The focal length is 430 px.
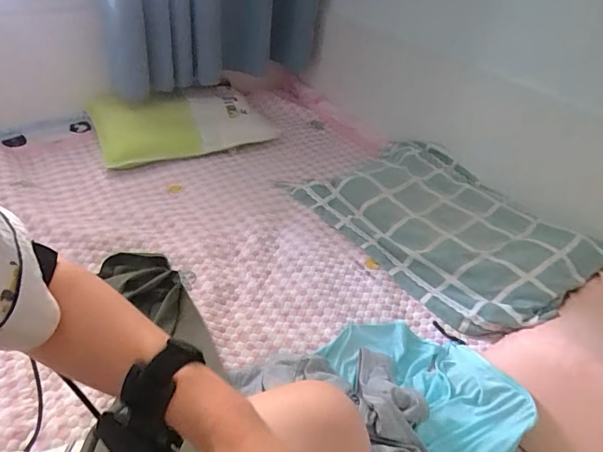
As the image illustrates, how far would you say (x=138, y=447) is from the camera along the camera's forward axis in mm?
298

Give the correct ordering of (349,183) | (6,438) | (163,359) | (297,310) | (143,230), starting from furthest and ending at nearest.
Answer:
(349,183) → (143,230) → (297,310) → (6,438) → (163,359)

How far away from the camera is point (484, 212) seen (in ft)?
2.90

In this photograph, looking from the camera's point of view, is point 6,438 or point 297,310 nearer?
point 6,438

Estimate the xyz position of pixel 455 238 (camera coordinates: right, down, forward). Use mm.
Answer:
(278, 23, 800)

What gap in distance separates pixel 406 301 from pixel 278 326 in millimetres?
232

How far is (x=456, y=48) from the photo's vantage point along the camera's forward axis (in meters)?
0.92

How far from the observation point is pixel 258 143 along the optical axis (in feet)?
3.59

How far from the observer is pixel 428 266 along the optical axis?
2.571 ft

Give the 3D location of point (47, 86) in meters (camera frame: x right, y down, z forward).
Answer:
(-0.628, -0.345, 1.038)

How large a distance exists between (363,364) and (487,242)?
0.34 m

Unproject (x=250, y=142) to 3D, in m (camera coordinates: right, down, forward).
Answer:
(-0.129, -0.210, 1.084)

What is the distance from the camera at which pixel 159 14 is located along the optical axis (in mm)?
939

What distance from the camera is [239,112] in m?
1.08

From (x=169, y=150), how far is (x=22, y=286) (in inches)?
31.11

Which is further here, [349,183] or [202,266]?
[349,183]

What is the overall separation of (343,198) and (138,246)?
42.0 cm

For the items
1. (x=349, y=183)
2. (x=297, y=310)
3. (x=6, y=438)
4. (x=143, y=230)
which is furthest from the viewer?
(x=349, y=183)

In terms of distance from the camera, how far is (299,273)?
76.0 cm

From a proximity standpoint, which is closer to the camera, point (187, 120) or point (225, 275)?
point (225, 275)

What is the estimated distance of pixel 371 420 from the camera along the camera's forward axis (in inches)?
20.72

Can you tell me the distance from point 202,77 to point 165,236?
55.9 centimetres

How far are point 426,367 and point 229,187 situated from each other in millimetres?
541
